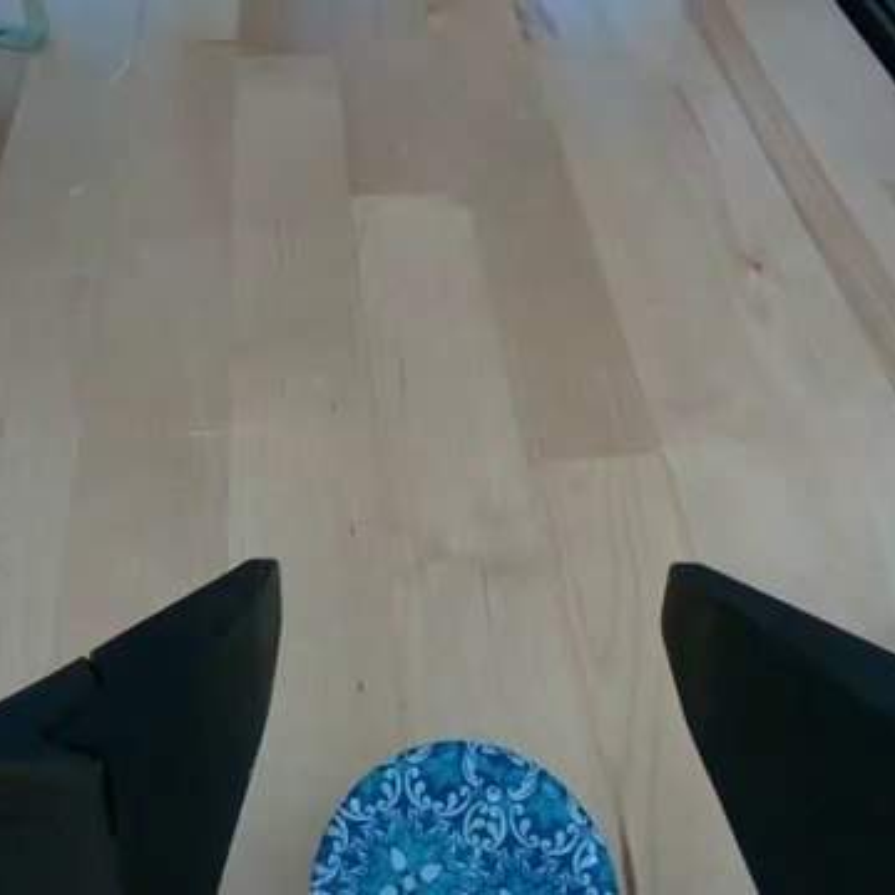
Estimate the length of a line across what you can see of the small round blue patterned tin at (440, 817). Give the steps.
True size ≈ 5.3 cm
Edge pixels: (334, 817), (587, 817)
Size in pixels = 587 - 334 = 253 px
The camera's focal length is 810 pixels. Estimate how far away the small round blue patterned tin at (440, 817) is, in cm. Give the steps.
Depth = focal length · true size / size in pixels = 810 · 5.3 / 253 = 17.0 cm
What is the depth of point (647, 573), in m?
0.247
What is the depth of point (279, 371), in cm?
27.9
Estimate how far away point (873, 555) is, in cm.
25.6
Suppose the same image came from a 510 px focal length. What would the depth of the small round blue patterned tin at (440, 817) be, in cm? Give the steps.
Depth = focal length · true size / size in pixels = 510 · 5.3 / 253 = 10.7 cm
